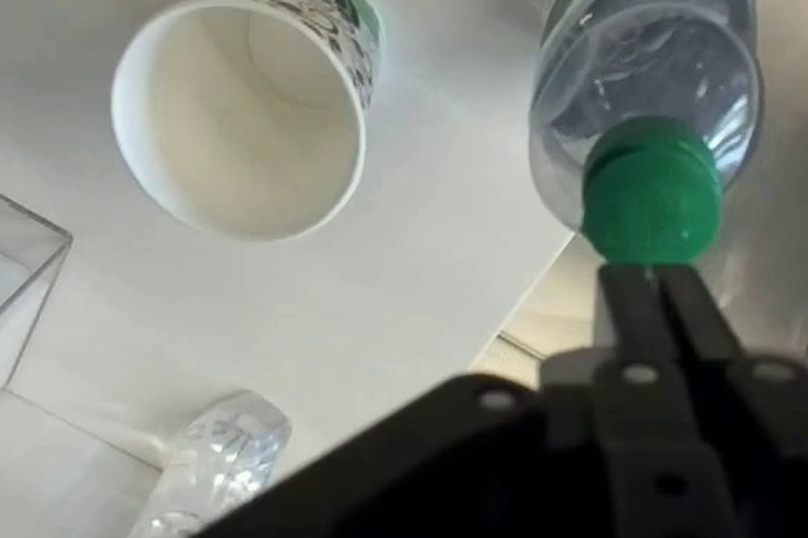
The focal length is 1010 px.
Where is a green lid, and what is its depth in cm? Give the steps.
Location: (650, 194)
Opposite edges: (583, 191), (720, 191)
Span in the image = 720 − 583 = 137 px
Physical span ≈ 3.0 cm
Depth = focal length × physical span / span in the image = 1010 × 3.0 / 137 = 22.1 cm
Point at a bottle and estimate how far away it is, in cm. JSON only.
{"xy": [228, 445], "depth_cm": 52.6}
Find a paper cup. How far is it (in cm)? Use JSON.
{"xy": [241, 95], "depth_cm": 42.4}
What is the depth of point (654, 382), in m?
0.127
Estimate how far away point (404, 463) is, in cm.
10.7
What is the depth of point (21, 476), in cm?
52.2
